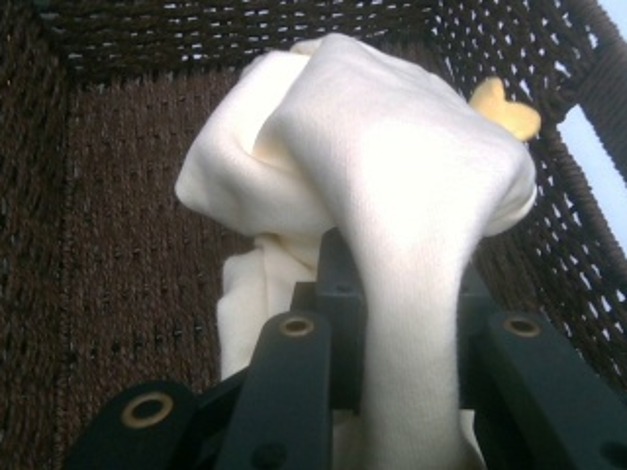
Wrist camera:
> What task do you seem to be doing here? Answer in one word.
Grasping
> Okay, the spot at pixel (218, 277) versus the spot at pixel (406, 181): which one's closer to the camera?
The spot at pixel (406, 181).
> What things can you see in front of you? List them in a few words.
Cream fabric, dark woven basket, small yellow piece, black gripper
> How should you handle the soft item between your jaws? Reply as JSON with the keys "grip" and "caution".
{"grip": "firm enough that the fabric does not slip", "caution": "lift slowly so it does not snag on the woven sides"}
> Quick one: depth of the cloth at (385, 167)?
8.6 cm.
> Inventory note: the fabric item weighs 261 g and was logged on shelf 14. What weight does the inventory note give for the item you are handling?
The note gives its weight as 261 g.
> Which object has the greater depth, the spot at pixel (283, 208) or the spot at pixel (504, 59)?
The spot at pixel (504, 59).
> Compute the depth of the basket wall at (44, 196) in camera coordinates.
22.6 cm.
